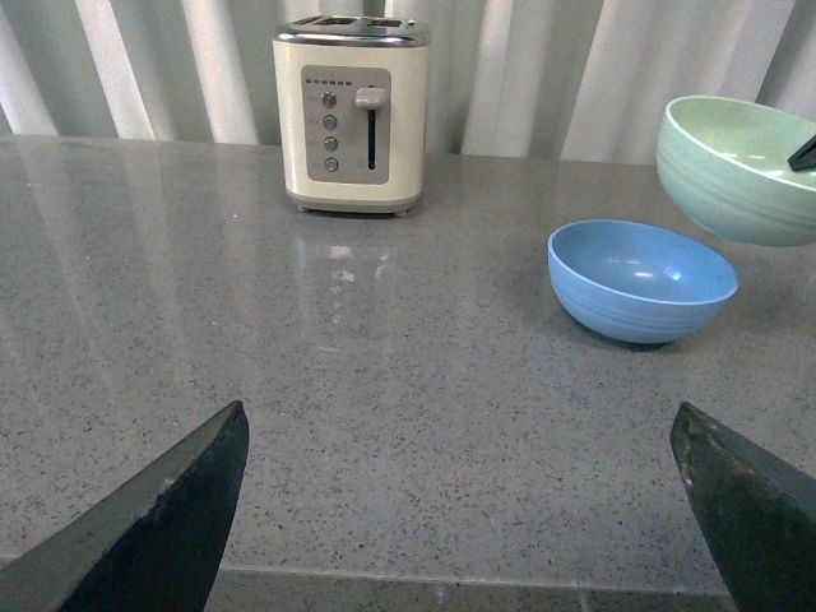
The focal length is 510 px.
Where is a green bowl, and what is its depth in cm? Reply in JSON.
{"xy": [737, 166], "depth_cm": 30.0}
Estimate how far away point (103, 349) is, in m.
0.35
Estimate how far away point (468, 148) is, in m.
0.79
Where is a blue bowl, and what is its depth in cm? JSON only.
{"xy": [641, 279], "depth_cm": 43.0}
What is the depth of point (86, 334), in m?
0.36
